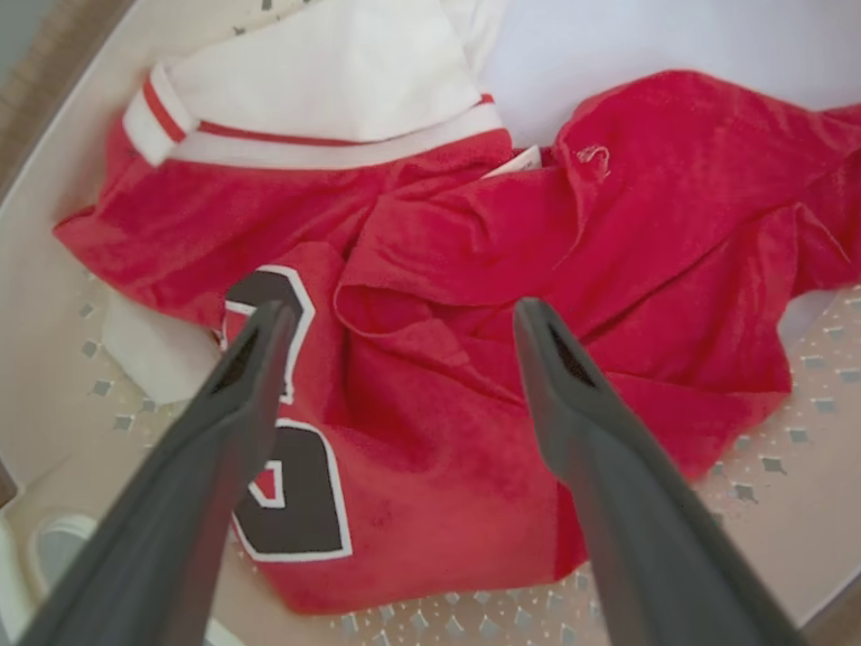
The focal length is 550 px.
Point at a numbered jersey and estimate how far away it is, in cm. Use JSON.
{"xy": [696, 211], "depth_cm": 18.3}
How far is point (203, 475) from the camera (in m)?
0.07
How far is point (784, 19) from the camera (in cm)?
18.5
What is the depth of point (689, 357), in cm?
18.8
